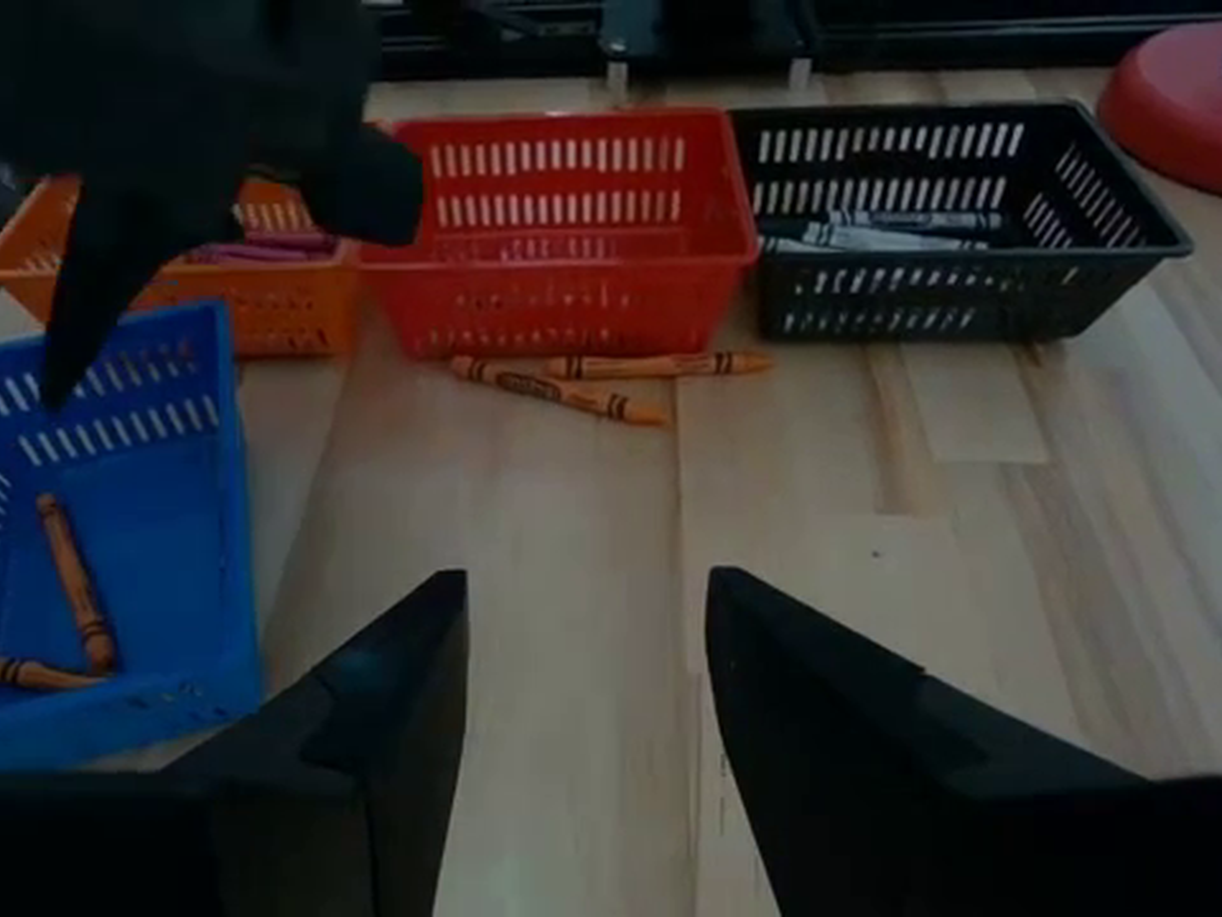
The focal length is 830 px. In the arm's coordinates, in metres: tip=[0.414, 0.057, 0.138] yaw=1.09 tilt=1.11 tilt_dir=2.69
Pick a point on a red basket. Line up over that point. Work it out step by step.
Red basket: at (568, 205)
Going straight down, the gripper lands at: (585, 909)
Gap right in the image ≈ 0.010 m (measured parallel to the ground, though from here the point appears left of the landing spot)
Gap up in the image ≈ 0.299 m
Image right, in the arm's axes = (cos(yaw), sin(yaw)) = (cos(1.09), sin(1.09)) = (0.462, 0.887)
Image up, in the arm's axes = (-sin(yaw), cos(yaw)) = (-0.887, 0.462)
Move = gap right * image right + gap up * image up = 0.010 * (0.462, 0.887) + 0.299 * (-0.887, 0.462) = (-0.261, 0.147) m
Target = tip + move = (0.414, 0.057) + (-0.261, 0.147) = (0.153, 0.204) m
Distance to move = sqrt((-0.261)^2 + 0.147^2) = 0.300 m
Lined up before the move (within 0.02 m)? 0.300 >= 0.02, so no
